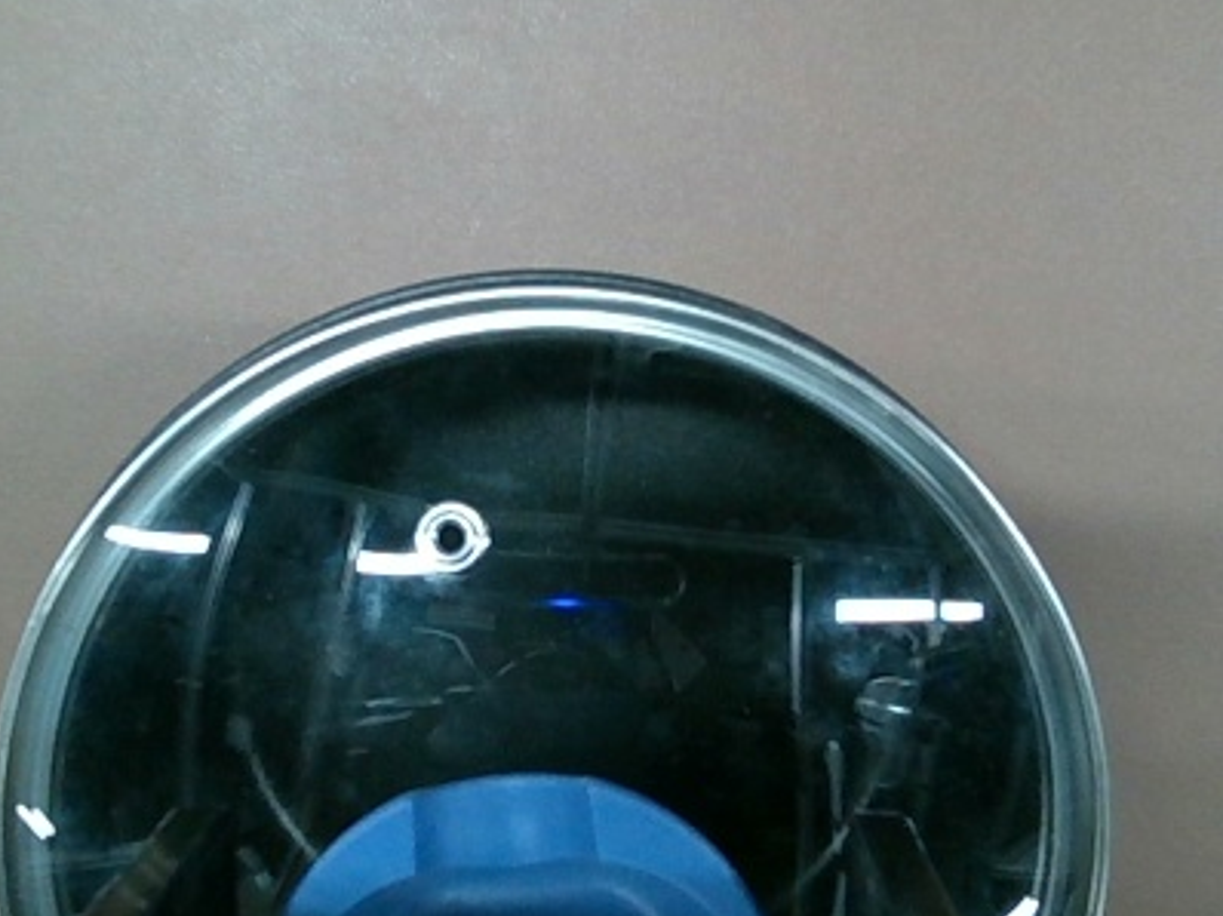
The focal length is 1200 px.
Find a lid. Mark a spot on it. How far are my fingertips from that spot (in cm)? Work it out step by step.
Where the fingertips would meet: pixel (543, 848), depth ≈ 16.4 cm
Lid: pixel (551, 521), depth ≈ 17.6 cm
Forward = object depth − fingertip depth = 17.6 − 16.4 = 1.2 cm
Right of the fingertips ≈ 0.1 cm
Down from the fingertips ≈ -4.4 cm
Total distance = √(forward² + right² + down²) = √(1.2² + 0.1² + (-4.4)²) = 4.6 cm
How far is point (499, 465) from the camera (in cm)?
17.7
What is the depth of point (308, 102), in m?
0.260
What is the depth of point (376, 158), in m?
0.261
